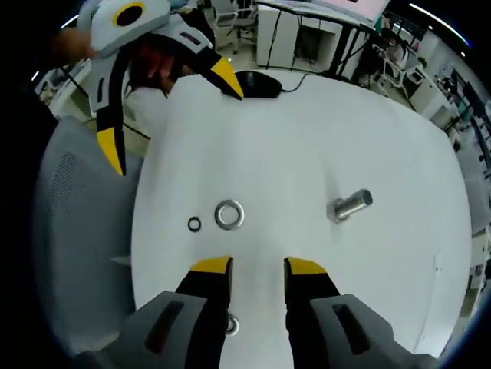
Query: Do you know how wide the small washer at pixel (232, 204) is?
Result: 4 cm
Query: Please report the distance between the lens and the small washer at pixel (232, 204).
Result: 20 cm
